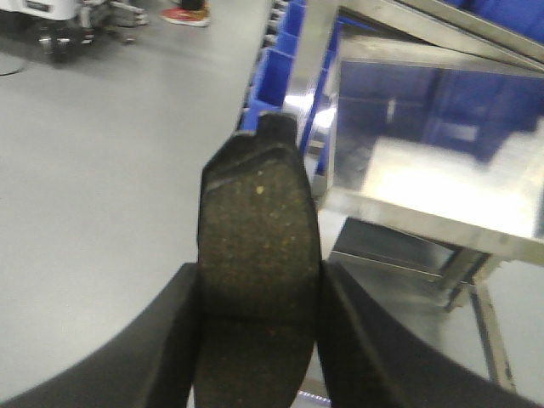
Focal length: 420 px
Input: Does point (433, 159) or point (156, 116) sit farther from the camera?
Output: point (156, 116)
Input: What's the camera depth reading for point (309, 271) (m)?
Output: 0.11
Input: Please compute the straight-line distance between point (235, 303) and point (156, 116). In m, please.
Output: 1.90
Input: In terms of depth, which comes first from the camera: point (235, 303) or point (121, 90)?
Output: point (235, 303)
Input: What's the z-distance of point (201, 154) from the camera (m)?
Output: 1.78
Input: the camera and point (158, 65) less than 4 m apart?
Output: yes
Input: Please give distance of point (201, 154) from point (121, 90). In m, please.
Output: 0.58
